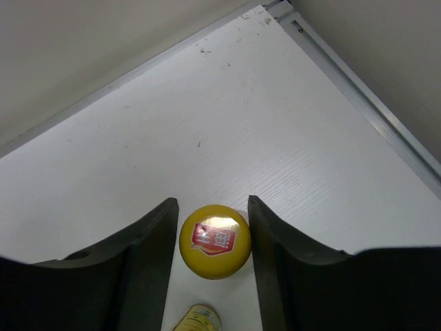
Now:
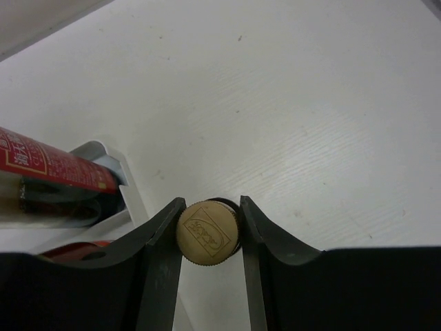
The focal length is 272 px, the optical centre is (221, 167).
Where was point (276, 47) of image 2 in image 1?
[232, 152]
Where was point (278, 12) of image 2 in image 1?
[231, 117]
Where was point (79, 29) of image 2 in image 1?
[47, 140]
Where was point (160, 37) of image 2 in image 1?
[126, 146]
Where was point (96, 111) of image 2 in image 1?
[68, 223]
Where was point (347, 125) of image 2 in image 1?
[301, 224]
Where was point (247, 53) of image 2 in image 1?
[207, 159]
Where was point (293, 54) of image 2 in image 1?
[248, 158]
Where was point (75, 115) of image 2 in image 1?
[48, 229]
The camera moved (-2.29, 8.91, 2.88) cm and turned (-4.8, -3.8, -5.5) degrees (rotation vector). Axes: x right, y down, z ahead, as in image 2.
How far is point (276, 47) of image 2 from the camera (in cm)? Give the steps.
Same point in image 1: (232, 152)
Lens distortion: small
With the camera's turn undone = (232, 152) rotated by (4.8, 3.8, 5.5) degrees = (253, 131)
Shift in y = 131 - 47 = 84 px
Pixels from centre = 131 - 167 = -36 px
Depth = (focal length * move down - pixels from centre * move ahead) / shift = (272 * 8.91 - (-36) * 2.88) / 84 = (2423.52 - (-103.68)) / 84 = 2527.2 / 84 = 30.1 cm
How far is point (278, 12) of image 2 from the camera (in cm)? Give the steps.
Same point in image 1: (231, 117)
Lens distortion: small
With the camera's turn undone = (231, 117) rotated by (4.8, 3.8, 5.5) degrees = (255, 95)
Shift in y = 95 - 12 = 83 px
Pixels from centre = 95 - 167 = -72 px
Depth = (focal length * move down - pixels from centre * move ahead) / shift = (272 * 8.91 - (-72) * 2.88) / 83 = (2423.52 - (-207.36)) / 83 = 2630.88 / 83 = 31.7 cm
